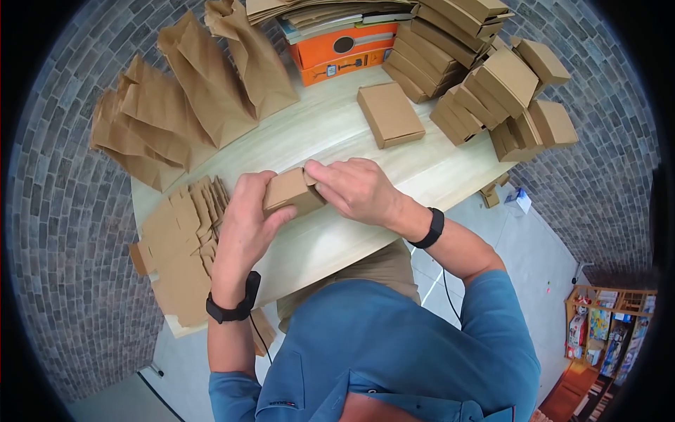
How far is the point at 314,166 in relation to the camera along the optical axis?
278 mm

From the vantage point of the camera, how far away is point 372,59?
1.454ft

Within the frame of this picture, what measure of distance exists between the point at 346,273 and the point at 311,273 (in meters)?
0.144

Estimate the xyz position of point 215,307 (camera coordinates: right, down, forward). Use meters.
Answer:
(-0.171, 0.126, 0.247)

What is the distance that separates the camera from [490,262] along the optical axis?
0.277 m

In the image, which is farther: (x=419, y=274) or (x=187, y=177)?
(x=419, y=274)

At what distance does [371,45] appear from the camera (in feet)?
1.259

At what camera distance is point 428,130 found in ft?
1.447

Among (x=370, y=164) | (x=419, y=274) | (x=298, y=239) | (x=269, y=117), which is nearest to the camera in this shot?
(x=370, y=164)

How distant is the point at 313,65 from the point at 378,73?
0.575ft

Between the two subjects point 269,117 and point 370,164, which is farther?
point 269,117

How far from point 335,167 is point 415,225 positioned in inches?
5.59

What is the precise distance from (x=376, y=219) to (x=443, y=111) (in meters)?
0.308

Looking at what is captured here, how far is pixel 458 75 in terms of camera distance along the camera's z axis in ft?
1.099

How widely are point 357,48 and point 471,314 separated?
1.868 feet

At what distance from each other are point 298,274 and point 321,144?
0.910 feet

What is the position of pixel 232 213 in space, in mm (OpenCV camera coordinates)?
(-137, -4, 259)

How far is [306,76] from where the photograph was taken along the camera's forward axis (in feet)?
1.417

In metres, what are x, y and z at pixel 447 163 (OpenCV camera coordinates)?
(0.249, -0.122, 0.435)

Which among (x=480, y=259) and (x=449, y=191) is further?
(x=449, y=191)

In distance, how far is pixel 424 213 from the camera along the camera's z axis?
0.306 m

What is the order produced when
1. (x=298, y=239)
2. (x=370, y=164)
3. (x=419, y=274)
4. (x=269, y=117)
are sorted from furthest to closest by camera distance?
(x=419, y=274) → (x=269, y=117) → (x=298, y=239) → (x=370, y=164)

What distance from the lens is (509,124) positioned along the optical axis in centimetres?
35.2
